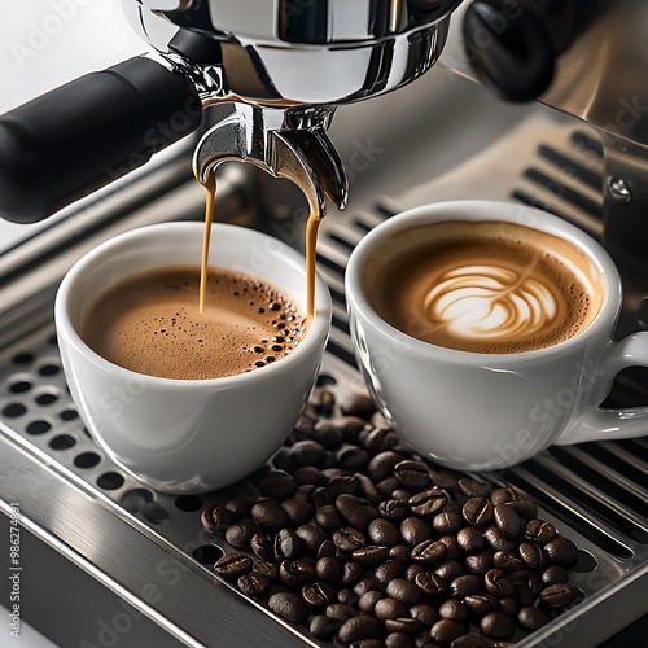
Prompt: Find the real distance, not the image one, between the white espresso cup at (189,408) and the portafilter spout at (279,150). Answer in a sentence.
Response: A straight line from the white espresso cup at (189,408) to the portafilter spout at (279,150) would be 80 millimeters long.

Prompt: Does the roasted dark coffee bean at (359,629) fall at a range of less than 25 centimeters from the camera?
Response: no

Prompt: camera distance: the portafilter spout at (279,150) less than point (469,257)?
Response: yes

